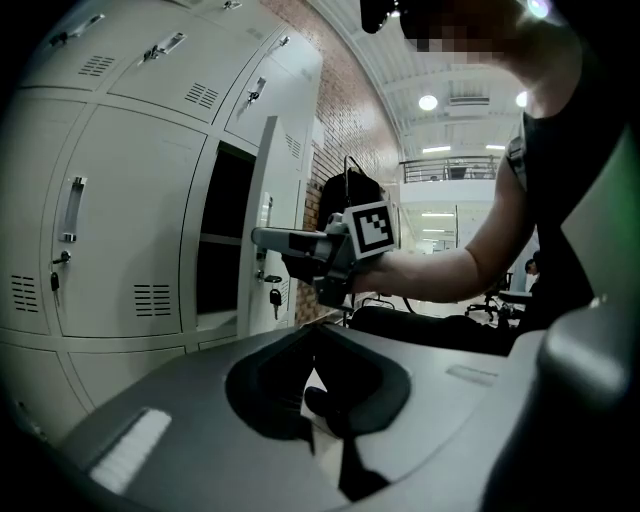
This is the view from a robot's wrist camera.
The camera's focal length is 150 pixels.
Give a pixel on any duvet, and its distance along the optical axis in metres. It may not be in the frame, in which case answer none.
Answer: none
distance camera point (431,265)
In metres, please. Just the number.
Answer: 0.20
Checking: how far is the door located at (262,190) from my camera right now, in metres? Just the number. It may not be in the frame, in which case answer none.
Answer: 0.20
